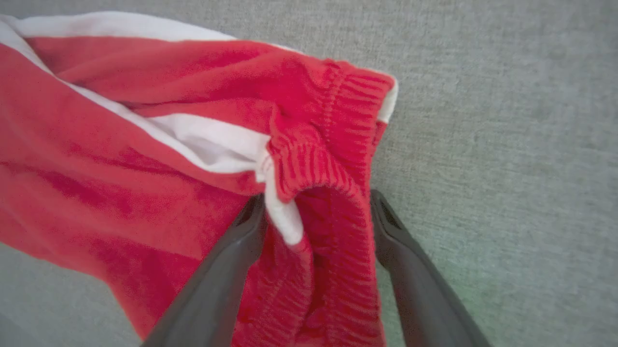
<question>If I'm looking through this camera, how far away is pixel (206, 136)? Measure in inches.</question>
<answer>4.0 inches.</answer>
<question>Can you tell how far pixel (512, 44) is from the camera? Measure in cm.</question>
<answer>8.5 centimeters.</answer>
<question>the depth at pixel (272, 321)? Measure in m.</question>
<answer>0.097 meters.</answer>
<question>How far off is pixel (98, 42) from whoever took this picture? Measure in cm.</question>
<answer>12.2 centimeters.</answer>
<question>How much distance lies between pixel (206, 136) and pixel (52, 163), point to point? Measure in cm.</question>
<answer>9.8 centimeters.</answer>
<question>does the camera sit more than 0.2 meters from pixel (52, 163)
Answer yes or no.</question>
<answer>No.</answer>
